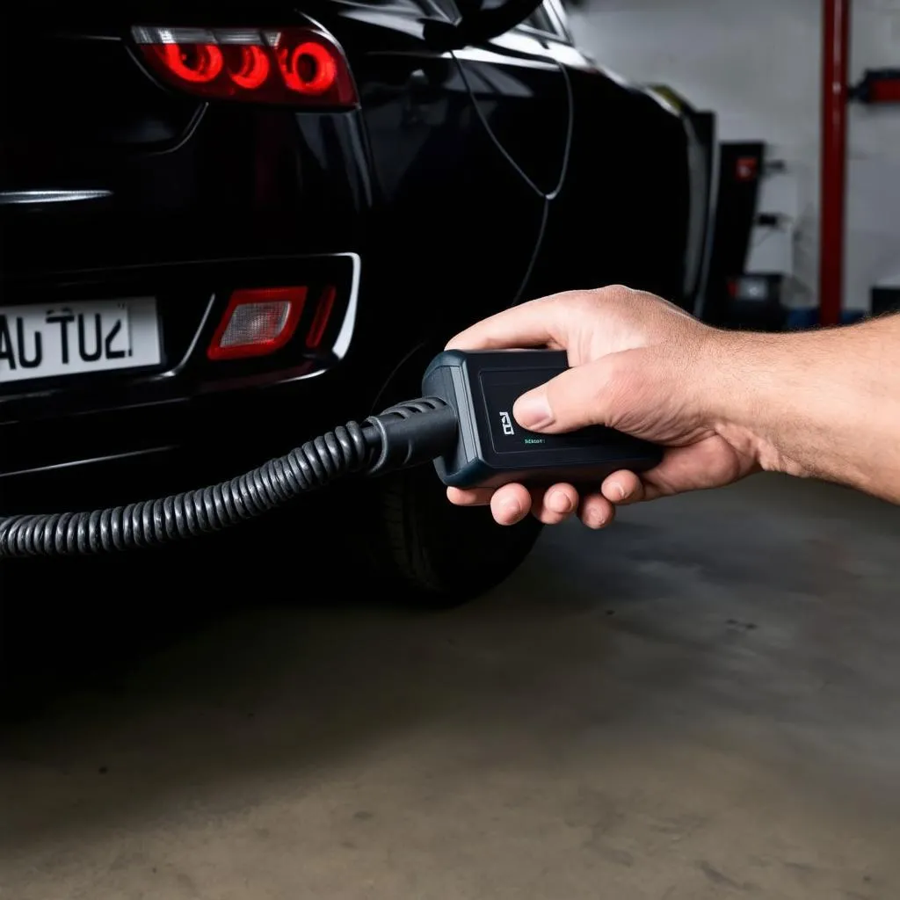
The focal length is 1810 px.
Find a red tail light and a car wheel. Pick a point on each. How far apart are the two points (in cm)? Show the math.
Red tail light: at (250, 65), depth ≈ 282.3 cm
Car wheel: at (439, 540), depth ≈ 354.7 cm
Difference in the image plane ≈ 83.0 cm
Depth difference = 354.7 - 282.3 = 72.4 cm
Distance = √(difference in the image plane² + depth difference²) = √(83.0² + 72.4²) = 110.1 cm
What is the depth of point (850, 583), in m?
4.111
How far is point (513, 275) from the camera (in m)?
3.386
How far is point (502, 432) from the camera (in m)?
2.296
